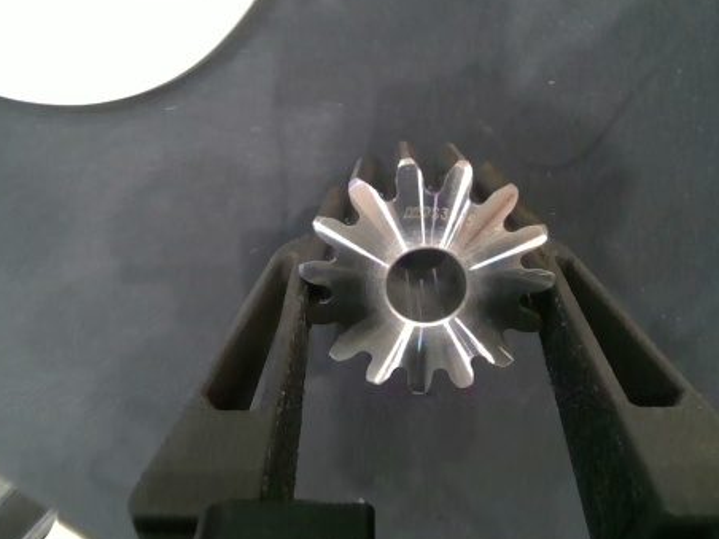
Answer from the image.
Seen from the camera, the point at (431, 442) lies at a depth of 18.4 centimeters.
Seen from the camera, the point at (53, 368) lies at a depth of 18.8 centimeters.
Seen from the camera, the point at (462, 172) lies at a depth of 9.6 centimeters.
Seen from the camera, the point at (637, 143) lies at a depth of 13.6 centimeters.
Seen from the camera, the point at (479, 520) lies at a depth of 19.7 centimeters.
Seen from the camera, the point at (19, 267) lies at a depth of 17.3 centimeters.
